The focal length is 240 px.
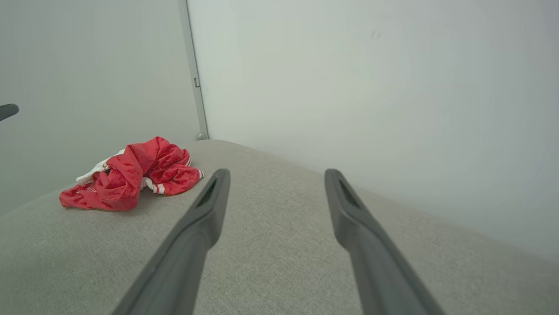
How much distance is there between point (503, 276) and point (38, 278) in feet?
1.75

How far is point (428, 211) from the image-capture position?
0.52m

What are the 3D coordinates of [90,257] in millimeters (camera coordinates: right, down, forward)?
(-232, 123, 273)

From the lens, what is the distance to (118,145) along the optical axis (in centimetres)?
76.8

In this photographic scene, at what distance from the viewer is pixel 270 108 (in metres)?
0.73

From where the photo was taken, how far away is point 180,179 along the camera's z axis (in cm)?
40.1

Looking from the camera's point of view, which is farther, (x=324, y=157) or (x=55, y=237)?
(x=324, y=157)

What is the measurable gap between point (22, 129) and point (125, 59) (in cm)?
33.8

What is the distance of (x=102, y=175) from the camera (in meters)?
0.35

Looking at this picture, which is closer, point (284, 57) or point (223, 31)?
point (284, 57)

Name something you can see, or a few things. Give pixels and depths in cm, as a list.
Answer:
- garment [131, 176]: 32.8 cm

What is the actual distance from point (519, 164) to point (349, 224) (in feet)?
1.64

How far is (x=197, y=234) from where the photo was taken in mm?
74

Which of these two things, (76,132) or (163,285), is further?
(76,132)

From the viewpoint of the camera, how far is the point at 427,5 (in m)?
0.41

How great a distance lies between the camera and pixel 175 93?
0.87m

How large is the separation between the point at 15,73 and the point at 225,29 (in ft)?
1.85

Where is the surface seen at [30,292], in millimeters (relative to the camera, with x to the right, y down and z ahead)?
(-281, 152, 238)
